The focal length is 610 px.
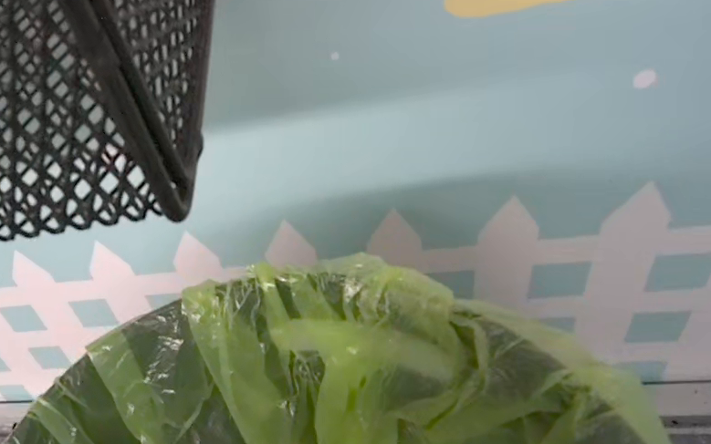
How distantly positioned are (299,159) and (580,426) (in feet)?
0.641

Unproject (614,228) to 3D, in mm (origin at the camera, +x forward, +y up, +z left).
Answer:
(379, -5, -130)

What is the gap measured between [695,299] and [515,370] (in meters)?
0.278

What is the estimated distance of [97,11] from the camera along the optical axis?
79 millimetres

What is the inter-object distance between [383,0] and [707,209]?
205mm

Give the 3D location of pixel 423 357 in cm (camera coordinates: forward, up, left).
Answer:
(20.9, -4.1, -1.9)

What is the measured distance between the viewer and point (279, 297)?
0.692ft

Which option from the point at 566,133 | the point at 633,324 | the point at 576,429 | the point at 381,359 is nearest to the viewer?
the point at 576,429

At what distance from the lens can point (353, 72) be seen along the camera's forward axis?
29.9 cm

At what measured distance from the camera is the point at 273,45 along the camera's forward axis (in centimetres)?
28.6

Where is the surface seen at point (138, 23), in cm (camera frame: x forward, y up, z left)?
(9.2, 2.9, 3.4)

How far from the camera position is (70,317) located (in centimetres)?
41.2

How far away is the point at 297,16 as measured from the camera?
278 mm

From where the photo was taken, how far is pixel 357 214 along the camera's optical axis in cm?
36.1

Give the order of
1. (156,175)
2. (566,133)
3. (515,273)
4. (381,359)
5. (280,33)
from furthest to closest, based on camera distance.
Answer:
(515,273), (566,133), (280,33), (381,359), (156,175)

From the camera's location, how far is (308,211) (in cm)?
35.6

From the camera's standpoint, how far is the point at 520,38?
0.296m

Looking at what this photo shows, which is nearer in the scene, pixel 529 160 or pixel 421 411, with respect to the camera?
pixel 421 411

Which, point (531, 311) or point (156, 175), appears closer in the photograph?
point (156, 175)

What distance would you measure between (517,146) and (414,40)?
79 millimetres

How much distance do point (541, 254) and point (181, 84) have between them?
31.2 cm

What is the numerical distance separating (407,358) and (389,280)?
27 mm

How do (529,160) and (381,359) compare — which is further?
(529,160)
